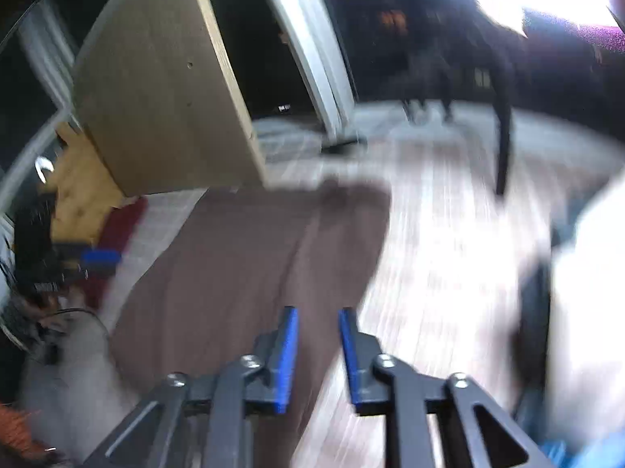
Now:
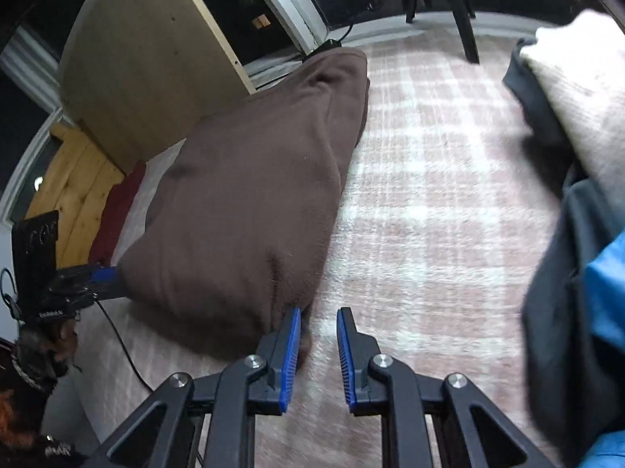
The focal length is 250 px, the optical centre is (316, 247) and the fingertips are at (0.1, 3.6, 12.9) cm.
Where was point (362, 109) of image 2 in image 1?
[375, 253]
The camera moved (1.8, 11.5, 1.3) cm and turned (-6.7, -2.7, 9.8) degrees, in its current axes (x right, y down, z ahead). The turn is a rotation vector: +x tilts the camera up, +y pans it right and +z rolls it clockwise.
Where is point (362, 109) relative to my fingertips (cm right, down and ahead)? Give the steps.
In image 1: (375, 253)
Lens distortion: too large to triangulate
Estimated depth ~ 22.2 cm
Right of the camera ~ 4.7 cm
Down from the camera ~ -14.1 cm
From the fingertips = (right, down, depth) - fingertips = (4.7, -14.1, 22.2) - (0.1, 3.6, 12.9) = (4.6, -17.7, 9.3) cm
Between the fingers? no
